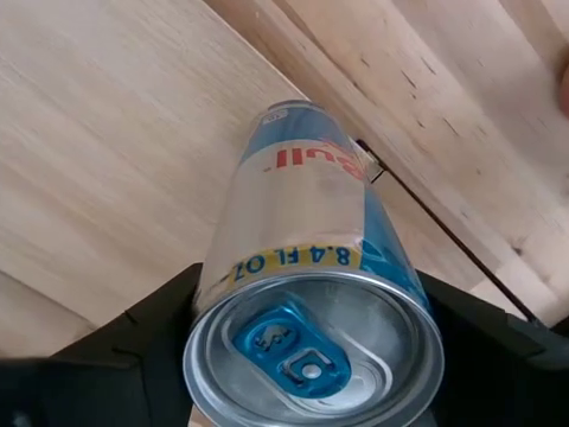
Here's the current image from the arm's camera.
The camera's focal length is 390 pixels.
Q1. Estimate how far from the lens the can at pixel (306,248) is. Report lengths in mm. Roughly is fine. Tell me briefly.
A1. Approximately 69 millimeters.

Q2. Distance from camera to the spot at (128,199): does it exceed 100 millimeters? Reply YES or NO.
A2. YES

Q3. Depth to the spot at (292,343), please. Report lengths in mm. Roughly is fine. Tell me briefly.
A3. 70 millimeters from the camera.

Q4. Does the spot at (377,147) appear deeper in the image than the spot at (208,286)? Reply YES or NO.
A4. YES

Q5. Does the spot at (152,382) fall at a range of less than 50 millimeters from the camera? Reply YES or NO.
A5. NO

